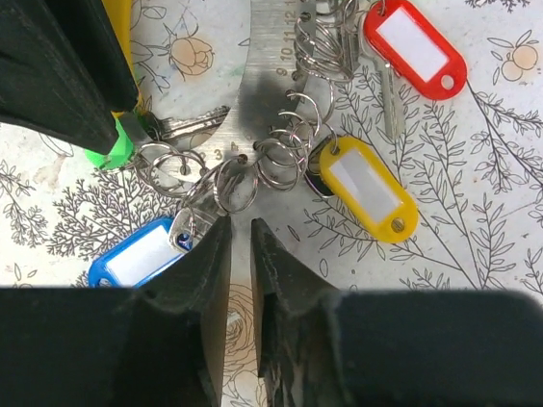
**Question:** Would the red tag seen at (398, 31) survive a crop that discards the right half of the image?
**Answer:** no

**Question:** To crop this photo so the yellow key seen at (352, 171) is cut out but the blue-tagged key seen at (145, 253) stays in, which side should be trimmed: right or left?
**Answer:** right

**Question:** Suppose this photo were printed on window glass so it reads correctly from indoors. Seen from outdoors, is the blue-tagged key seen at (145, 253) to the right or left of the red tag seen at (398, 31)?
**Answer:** right

